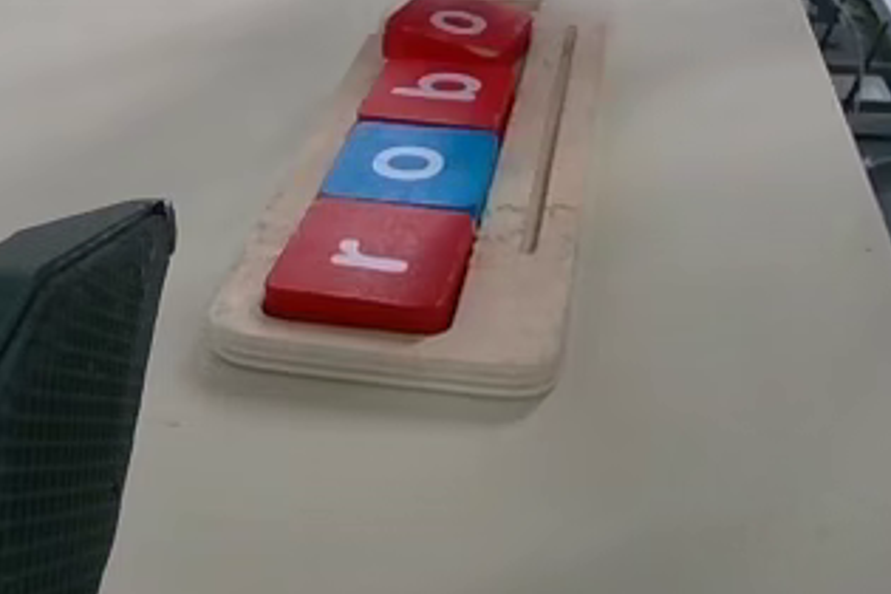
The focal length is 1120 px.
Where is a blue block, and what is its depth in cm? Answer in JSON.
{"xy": [391, 162], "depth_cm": 21.7}
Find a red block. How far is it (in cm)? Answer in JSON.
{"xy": [366, 267], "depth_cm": 18.6}
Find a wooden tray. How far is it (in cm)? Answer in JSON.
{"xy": [504, 346], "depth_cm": 17.6}
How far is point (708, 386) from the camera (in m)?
0.179
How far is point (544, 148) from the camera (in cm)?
23.3
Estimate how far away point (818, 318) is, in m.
0.195
